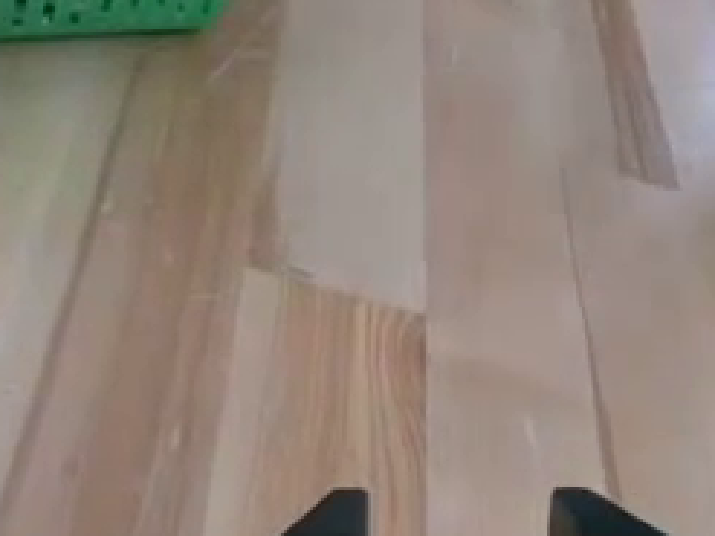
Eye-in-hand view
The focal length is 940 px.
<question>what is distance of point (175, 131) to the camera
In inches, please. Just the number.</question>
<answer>9.4</answer>
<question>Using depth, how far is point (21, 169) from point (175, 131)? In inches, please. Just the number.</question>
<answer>1.6</answer>
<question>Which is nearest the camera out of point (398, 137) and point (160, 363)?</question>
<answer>point (160, 363)</answer>
